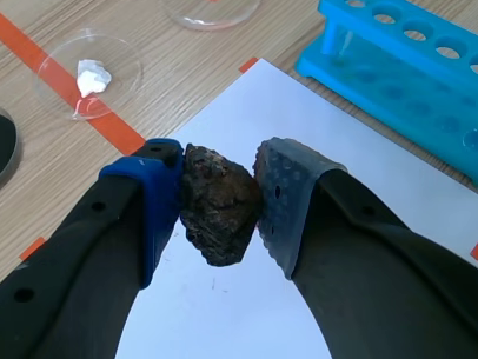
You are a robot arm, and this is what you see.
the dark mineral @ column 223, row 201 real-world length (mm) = 35
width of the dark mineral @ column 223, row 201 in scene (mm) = 24
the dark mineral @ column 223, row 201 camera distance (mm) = 139
